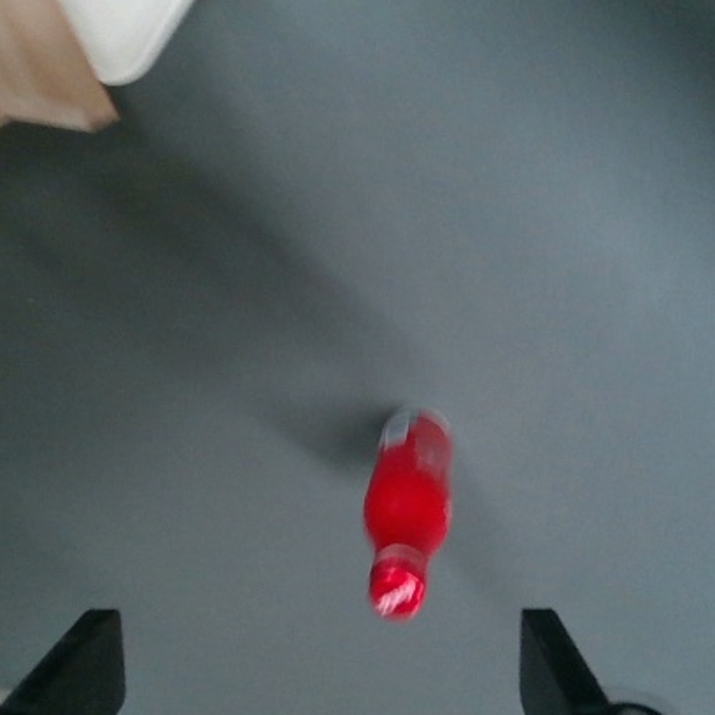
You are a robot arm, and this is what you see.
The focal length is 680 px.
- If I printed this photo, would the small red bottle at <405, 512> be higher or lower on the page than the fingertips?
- higher
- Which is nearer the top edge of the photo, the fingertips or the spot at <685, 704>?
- the fingertips
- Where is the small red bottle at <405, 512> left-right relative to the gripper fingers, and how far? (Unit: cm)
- right by 3.5 centimetres
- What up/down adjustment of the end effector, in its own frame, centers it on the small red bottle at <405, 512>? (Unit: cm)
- down by 4.3 centimetres
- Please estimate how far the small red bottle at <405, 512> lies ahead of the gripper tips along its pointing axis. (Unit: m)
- roughly 0.215 metres
